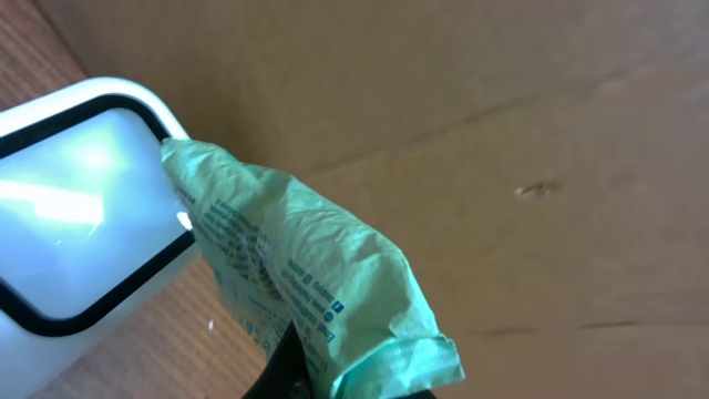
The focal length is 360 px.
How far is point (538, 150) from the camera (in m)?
0.165
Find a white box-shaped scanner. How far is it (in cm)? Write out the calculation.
Position in the image: (78, 222)
Edge pixels: (98, 79), (98, 340)
Span in pixels = 340 - 79 = 261 px
True span ~ 10.5 cm
Distance from the camera = focal length * true span / span in pixels = 360 * 10.5 / 261 = 14.5 cm
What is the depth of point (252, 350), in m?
0.278
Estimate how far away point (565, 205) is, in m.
0.173
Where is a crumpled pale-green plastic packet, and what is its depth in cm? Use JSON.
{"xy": [299, 266], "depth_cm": 7.9}
